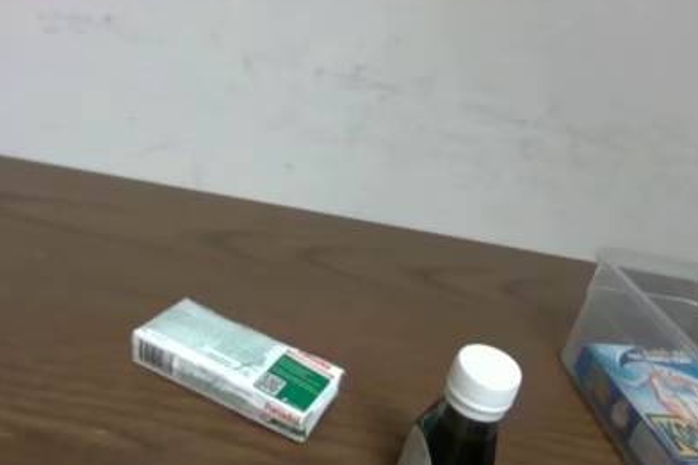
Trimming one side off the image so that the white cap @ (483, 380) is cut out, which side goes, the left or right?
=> right
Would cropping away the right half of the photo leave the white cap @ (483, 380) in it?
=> no
